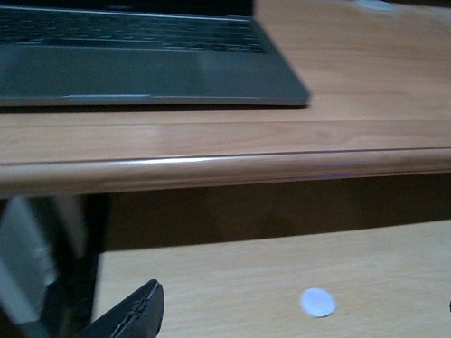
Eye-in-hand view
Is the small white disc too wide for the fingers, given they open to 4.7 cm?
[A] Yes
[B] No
[B] No
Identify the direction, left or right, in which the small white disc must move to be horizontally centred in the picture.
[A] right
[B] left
[B] left
